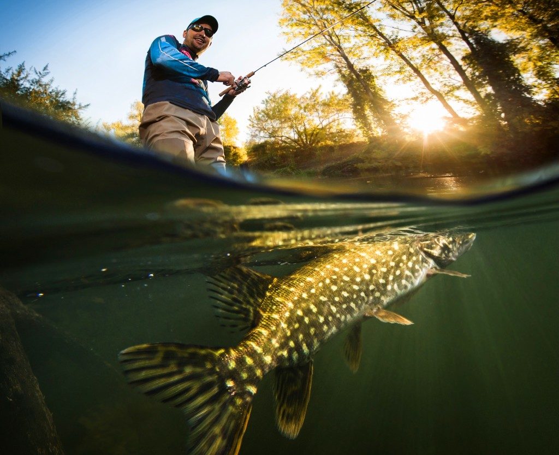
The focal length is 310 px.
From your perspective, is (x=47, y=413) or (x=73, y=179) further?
(x=47, y=413)

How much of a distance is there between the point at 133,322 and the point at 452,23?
1611cm

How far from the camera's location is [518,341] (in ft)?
54.6

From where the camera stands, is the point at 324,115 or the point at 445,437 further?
the point at 324,115

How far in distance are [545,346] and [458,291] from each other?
4.06 metres

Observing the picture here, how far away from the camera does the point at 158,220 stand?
3291mm

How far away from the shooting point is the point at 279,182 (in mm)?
3152

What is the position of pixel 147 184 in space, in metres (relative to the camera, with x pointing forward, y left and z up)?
(2.54, 1.07, 0.35)

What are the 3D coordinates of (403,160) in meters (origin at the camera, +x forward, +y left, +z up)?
(13.76, -5.48, 2.96)

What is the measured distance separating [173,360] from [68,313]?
7.93 metres

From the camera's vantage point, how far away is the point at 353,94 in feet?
54.4

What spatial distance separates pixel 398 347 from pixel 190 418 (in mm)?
13297

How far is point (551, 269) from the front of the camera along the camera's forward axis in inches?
803

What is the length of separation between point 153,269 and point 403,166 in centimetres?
1134

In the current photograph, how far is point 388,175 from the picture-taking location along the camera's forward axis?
1311cm

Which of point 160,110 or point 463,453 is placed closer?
point 160,110

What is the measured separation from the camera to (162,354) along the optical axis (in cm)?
200

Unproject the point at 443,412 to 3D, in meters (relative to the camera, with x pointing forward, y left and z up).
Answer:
(8.03, -4.22, -4.77)

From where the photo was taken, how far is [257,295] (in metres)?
2.88

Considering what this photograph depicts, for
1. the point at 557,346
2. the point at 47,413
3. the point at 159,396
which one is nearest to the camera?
the point at 159,396

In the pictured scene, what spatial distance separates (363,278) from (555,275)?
21.2 metres

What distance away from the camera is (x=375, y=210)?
14.9 feet

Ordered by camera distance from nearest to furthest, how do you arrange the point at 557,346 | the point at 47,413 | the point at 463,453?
1. the point at 47,413
2. the point at 463,453
3. the point at 557,346
